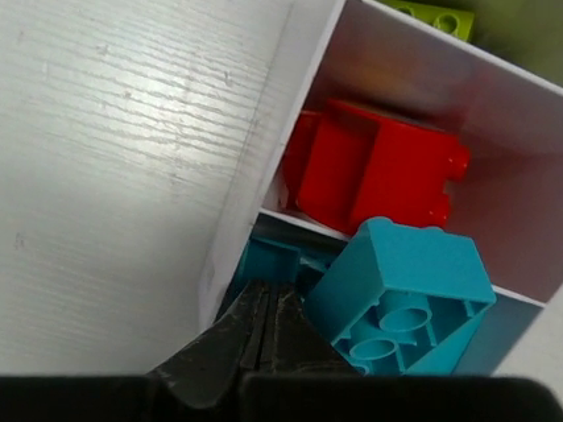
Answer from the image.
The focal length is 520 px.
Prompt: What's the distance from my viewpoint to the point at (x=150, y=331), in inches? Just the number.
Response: 9

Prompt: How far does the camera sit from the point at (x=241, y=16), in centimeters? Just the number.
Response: 22

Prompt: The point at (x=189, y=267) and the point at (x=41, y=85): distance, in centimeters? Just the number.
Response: 9

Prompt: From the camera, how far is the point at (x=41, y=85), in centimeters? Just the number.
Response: 21

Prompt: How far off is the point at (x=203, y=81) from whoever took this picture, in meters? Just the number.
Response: 0.22

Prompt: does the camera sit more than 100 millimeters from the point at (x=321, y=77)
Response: Yes

